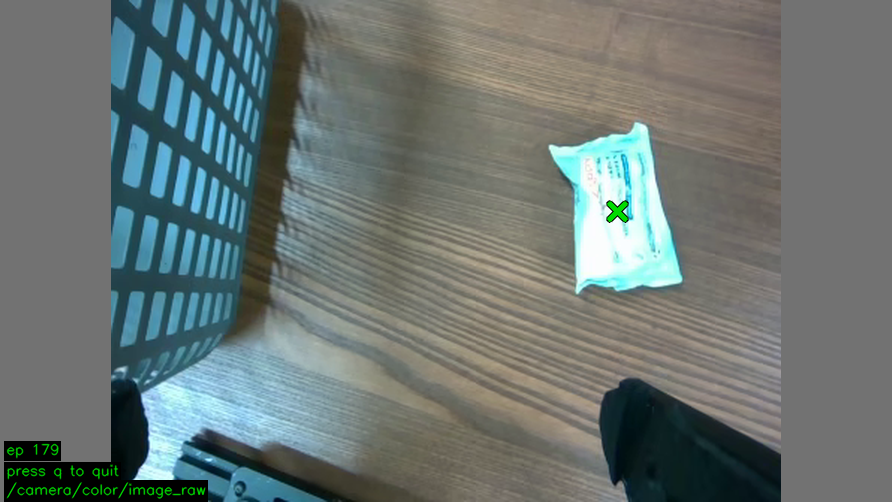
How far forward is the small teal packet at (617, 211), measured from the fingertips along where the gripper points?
The small teal packet at (617, 211): 259 millimeters.
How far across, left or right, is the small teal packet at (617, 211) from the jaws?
From here, 175 millimeters right.
